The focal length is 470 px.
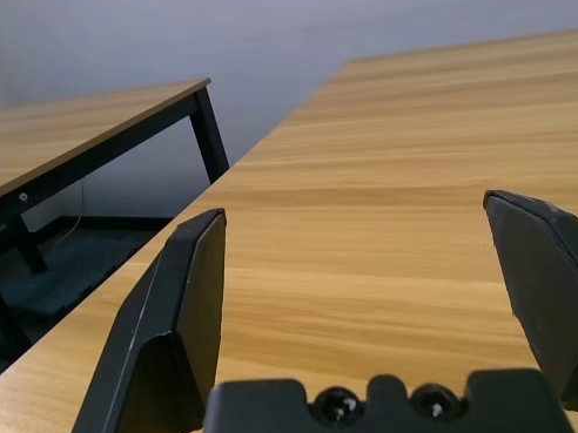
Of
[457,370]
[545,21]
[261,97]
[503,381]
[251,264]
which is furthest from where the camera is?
[261,97]

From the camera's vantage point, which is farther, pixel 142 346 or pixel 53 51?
pixel 53 51

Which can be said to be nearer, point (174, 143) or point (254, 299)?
point (254, 299)

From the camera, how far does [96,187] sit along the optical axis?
1970mm

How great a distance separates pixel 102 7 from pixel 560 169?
1.544 m

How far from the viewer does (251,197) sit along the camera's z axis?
451 mm

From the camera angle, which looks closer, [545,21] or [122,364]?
[122,364]

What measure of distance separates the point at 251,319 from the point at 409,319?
0.310 ft

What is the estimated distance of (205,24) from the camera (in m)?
1.381

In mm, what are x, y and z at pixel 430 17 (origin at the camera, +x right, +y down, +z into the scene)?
(347, -489, 1102)

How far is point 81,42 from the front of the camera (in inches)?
62.93

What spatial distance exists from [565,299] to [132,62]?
167.5 cm

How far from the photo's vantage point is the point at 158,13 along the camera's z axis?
1.427m

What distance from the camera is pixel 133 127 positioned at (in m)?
0.891

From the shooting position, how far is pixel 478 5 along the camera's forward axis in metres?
1.043

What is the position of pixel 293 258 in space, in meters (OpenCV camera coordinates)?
(0.004, 0.030, 0.337)

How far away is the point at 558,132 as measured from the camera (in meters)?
0.423

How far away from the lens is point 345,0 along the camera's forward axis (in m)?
1.171

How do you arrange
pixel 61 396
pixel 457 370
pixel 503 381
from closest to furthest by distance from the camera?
1. pixel 503 381
2. pixel 457 370
3. pixel 61 396

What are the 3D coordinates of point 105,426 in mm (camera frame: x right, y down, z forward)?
(-25, 29, 65)

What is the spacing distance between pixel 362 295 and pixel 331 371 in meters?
0.060

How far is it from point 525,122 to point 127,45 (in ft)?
4.620

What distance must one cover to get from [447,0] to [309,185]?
86.6cm
